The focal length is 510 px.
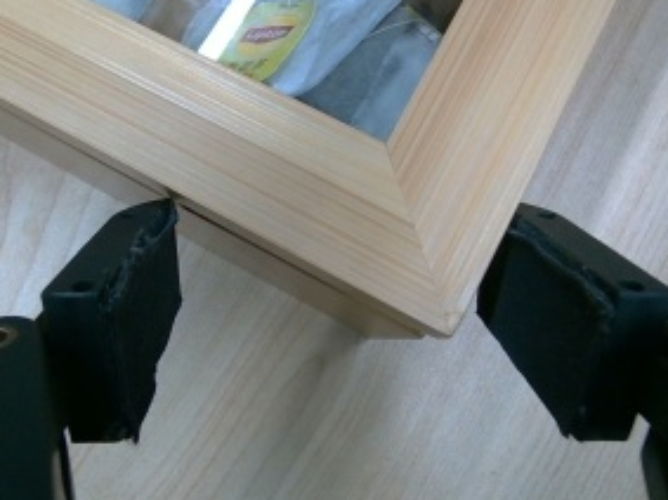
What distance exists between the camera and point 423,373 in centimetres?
16.8

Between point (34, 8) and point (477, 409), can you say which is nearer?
point (34, 8)

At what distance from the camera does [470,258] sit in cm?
8.5

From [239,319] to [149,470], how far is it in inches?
2.18

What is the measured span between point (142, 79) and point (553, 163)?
14.5 centimetres

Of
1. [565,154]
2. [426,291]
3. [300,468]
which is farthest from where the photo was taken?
[565,154]

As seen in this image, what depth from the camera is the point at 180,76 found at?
0.089m

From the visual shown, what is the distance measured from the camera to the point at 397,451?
16.3 cm

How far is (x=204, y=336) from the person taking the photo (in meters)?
0.167

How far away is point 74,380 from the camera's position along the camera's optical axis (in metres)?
0.073

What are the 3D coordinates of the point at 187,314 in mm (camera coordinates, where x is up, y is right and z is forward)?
(-22, -49, 168)

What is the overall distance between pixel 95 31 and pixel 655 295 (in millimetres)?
100

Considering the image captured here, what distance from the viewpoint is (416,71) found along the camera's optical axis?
123 millimetres

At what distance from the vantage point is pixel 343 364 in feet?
0.551

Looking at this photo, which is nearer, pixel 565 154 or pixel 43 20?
pixel 43 20

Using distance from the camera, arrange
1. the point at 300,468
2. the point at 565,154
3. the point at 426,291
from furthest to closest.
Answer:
the point at 565,154, the point at 300,468, the point at 426,291

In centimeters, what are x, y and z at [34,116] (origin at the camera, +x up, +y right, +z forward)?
(2.4, -5.4, 8.8)

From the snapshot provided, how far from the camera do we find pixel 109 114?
0.285 ft

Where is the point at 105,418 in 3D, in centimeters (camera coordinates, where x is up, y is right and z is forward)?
(-2.6, -3.5, 7.6)

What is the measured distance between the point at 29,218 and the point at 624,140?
0.210 m

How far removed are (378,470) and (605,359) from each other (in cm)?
10.4

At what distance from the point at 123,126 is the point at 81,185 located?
101 mm
